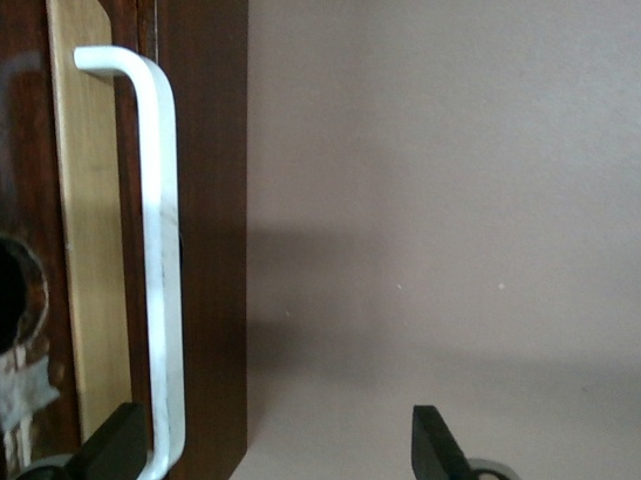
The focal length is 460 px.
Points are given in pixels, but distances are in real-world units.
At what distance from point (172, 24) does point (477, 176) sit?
0.191 metres

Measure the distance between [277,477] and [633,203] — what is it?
30.8 centimetres

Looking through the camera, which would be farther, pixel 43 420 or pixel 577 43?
pixel 577 43

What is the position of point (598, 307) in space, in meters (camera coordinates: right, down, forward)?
(0.168, 0.041, 0.276)

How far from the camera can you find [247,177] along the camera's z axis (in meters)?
0.322

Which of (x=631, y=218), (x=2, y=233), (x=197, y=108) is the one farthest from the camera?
(x=631, y=218)

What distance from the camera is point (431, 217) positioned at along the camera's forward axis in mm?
294

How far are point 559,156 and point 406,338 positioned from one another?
147 millimetres

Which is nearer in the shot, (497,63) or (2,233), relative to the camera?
(2,233)

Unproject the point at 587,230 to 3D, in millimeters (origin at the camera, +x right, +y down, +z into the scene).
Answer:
(158, -6, 273)

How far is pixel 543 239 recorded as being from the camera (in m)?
0.279

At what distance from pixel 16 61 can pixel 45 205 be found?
4.7 cm

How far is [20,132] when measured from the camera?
5.74 inches

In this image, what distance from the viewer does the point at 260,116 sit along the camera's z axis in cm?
31.4

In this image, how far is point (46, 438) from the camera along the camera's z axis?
15.7 centimetres

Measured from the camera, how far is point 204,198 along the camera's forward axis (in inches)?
10.16

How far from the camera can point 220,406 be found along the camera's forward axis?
0.296 meters

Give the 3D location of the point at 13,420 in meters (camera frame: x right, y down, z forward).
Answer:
(-0.102, 0.060, 0.145)

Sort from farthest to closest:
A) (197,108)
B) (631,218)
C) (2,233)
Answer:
1. (631,218)
2. (197,108)
3. (2,233)

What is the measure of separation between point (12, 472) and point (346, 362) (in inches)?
8.43

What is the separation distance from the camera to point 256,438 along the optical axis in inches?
13.64

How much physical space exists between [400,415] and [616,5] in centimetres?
27.8

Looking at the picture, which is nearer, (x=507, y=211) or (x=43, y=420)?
(x=43, y=420)
